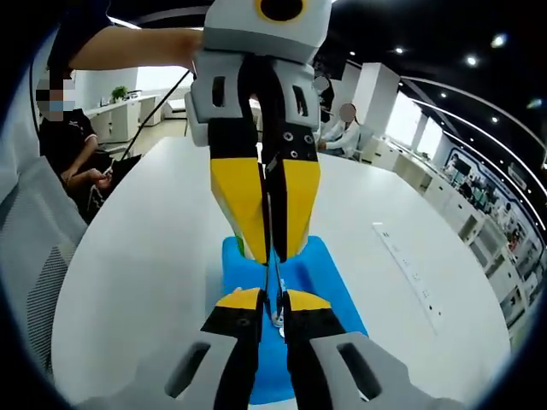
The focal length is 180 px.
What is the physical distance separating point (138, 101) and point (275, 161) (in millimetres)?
3930

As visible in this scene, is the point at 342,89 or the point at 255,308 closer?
the point at 255,308

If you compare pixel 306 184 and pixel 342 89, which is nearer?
pixel 306 184

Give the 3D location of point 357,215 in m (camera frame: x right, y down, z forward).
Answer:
(0.196, 0.015, 0.395)

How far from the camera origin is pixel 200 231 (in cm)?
25.6

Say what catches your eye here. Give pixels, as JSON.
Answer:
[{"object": "washer", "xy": [278, 320]}]

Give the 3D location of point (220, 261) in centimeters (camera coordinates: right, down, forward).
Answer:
(-7.0, 6.9, 22.3)

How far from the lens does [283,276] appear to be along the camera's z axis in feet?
0.74

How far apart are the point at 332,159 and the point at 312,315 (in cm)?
72.7

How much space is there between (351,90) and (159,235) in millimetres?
4877

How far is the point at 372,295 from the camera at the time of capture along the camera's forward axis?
22.1 cm

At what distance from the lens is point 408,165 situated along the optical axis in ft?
7.64

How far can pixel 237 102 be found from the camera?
7.8 centimetres

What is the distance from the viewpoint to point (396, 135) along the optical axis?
3.82 meters

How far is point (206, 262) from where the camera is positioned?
0.709ft

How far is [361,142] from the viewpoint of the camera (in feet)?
6.86

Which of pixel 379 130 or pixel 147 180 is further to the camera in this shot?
pixel 379 130

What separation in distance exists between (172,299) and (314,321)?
0.559 feet
